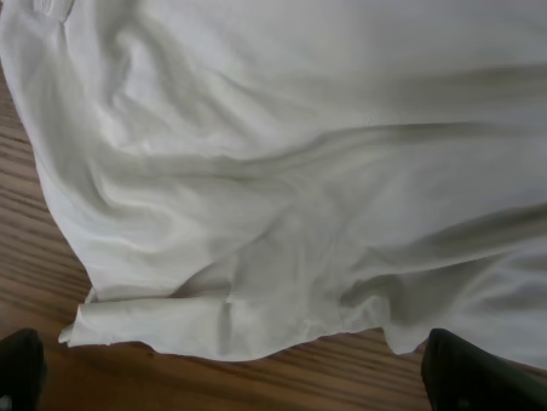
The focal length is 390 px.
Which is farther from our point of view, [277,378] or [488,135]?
[277,378]

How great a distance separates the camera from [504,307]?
0.22 meters

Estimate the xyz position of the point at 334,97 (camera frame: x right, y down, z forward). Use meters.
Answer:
(0.024, -0.043, 0.159)

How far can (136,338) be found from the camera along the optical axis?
0.735ft

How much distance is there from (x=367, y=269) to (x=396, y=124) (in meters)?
0.08

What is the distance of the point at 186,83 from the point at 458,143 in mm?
115

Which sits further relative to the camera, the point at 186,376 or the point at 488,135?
the point at 186,376

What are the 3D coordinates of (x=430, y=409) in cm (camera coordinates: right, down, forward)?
(10.3, 13.4, 26.6)

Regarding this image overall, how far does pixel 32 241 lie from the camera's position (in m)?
0.19

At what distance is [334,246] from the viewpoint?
0.20 m

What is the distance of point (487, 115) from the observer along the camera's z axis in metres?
0.17

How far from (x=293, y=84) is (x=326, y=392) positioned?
0.20 meters

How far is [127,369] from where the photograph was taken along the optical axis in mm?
238

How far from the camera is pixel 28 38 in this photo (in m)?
0.14

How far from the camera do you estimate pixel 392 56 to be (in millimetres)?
153

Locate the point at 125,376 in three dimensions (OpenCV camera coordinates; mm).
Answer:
(-95, 109, 242)

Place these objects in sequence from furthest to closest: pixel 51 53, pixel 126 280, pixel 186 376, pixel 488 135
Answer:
1. pixel 186 376
2. pixel 126 280
3. pixel 488 135
4. pixel 51 53

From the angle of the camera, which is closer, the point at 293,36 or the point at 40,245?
the point at 293,36

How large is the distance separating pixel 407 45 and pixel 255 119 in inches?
2.47

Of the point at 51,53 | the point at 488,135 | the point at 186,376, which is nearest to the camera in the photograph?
the point at 51,53

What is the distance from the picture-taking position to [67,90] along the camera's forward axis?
5.97 inches

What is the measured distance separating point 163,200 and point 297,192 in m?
0.06

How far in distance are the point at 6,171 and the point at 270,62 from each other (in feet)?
0.42
